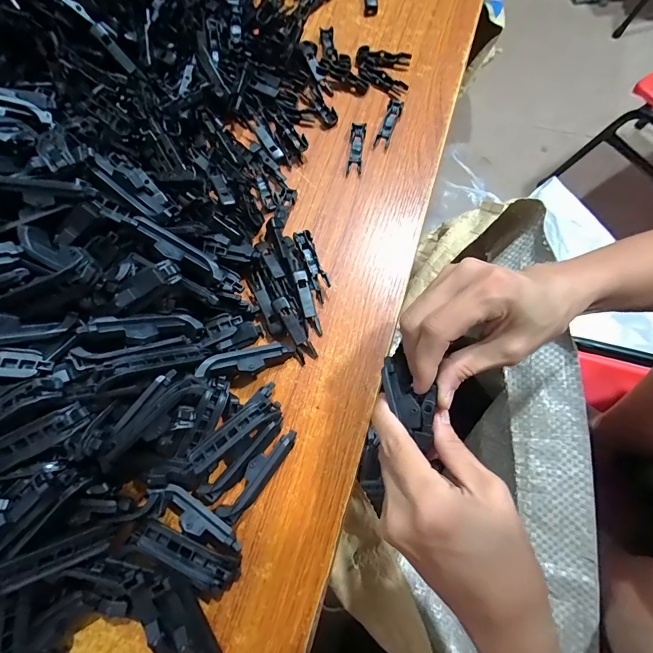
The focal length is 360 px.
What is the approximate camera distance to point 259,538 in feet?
0.833

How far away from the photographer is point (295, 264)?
29.8 cm

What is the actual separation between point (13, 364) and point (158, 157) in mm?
204

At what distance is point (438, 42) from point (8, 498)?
0.533 meters

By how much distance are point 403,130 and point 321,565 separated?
0.373 metres

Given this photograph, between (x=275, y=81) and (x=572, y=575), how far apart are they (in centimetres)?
49.2

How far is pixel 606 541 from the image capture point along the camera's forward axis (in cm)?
39.5

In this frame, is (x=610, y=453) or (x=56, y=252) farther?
(x=610, y=453)

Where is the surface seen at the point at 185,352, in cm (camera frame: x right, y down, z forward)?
(-10.2, 1.8, 26.2)

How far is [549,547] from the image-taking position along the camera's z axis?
10.68 inches

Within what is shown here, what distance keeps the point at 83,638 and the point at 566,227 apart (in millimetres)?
1064

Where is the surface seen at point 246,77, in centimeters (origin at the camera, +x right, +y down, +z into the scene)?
(-7.7, -24.0, 35.1)

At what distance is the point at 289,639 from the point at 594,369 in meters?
0.454

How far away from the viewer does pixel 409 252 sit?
31.4 centimetres

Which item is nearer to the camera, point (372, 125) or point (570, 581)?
point (570, 581)

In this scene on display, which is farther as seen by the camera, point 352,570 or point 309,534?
point 352,570

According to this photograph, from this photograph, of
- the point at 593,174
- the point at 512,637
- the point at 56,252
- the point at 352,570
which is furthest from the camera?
the point at 593,174

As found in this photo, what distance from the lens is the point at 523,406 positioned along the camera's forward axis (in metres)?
0.303

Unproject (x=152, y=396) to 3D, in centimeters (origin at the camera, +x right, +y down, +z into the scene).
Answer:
(-11.5, 4.6, 24.1)

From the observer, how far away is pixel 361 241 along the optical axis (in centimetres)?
32.0

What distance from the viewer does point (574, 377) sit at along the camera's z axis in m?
0.291

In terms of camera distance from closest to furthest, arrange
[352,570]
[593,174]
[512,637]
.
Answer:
[512,637] < [352,570] < [593,174]

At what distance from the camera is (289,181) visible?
1.113ft
